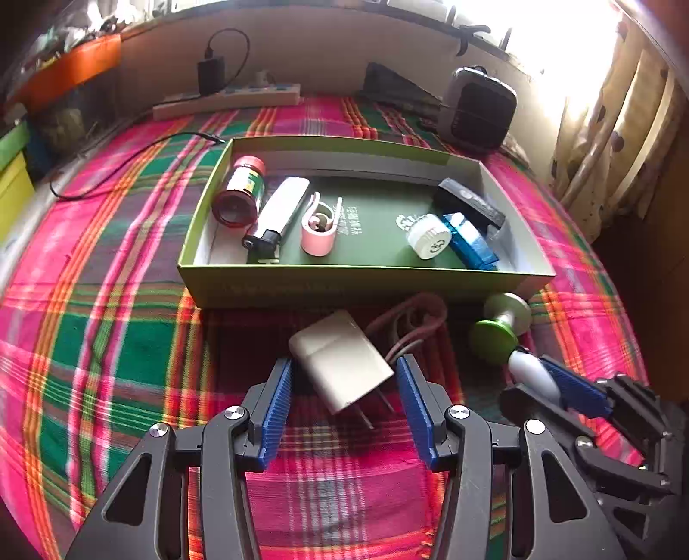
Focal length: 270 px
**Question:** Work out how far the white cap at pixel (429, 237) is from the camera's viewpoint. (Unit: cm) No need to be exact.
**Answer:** 16 centimeters

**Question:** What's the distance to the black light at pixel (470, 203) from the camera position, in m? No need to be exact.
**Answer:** 0.20 meters

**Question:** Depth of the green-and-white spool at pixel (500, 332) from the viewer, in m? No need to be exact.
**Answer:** 0.12 meters

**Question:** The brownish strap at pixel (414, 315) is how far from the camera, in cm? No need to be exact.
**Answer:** 14 centimeters

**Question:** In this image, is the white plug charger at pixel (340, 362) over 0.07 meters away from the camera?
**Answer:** Yes

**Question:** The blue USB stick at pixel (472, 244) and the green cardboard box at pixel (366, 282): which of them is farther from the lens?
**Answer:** The blue USB stick

